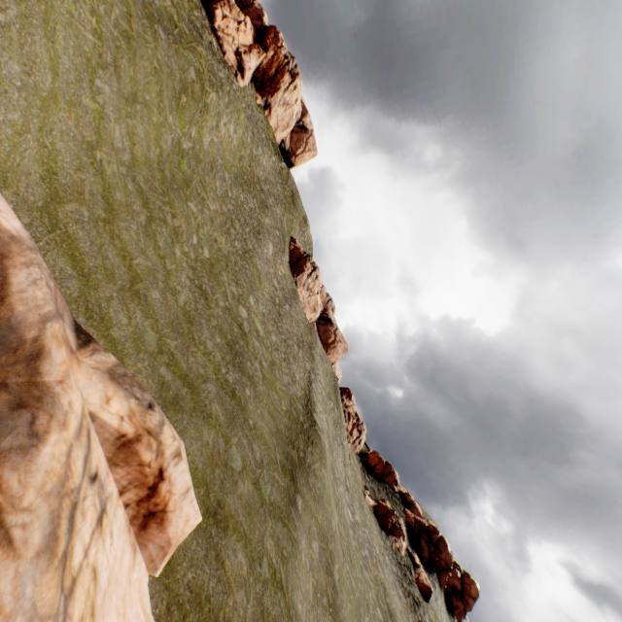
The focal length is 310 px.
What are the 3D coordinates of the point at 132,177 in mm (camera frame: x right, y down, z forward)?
(-9336, -6996, 16281)

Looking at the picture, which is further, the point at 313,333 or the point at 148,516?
the point at 313,333

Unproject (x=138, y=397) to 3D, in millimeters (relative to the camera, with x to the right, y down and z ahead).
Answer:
(-4511, 2249, 8133)

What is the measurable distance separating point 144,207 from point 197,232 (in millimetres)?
6389

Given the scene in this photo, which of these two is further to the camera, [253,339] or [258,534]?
[253,339]

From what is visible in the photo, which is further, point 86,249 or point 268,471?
point 268,471

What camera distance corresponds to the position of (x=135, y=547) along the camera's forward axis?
7.98m

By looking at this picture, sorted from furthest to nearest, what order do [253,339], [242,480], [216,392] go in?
[253,339], [216,392], [242,480]

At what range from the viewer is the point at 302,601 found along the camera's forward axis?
14938 mm

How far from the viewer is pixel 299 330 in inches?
1686

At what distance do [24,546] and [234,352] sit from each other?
57.9ft

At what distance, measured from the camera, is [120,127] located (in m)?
15.5

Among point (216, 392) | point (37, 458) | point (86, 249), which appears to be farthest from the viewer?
point (216, 392)

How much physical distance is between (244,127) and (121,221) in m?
32.1

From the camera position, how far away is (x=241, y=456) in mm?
16078

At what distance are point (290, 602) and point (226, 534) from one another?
4.89 meters

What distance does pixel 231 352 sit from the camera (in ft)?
69.2

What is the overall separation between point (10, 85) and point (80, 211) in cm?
405

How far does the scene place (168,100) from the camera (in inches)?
826

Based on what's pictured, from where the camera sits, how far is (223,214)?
29672 millimetres

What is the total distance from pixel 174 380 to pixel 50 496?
9790 millimetres

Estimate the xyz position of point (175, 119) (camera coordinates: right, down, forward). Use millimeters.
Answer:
(-9597, -13588, 22016)

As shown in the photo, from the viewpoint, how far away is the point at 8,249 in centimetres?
535
